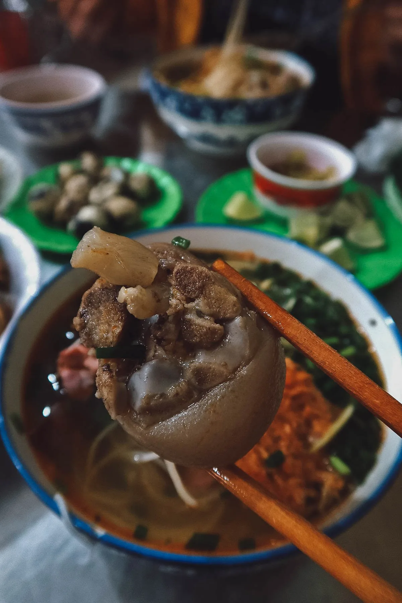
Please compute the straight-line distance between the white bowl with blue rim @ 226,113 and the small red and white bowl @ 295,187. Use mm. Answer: 121 millimetres
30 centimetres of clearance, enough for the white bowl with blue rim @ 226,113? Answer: Yes
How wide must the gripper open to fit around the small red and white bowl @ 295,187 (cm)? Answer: 10 centimetres
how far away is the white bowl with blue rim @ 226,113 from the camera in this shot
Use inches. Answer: 21 inches
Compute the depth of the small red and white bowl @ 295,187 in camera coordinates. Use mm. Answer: 482 millimetres
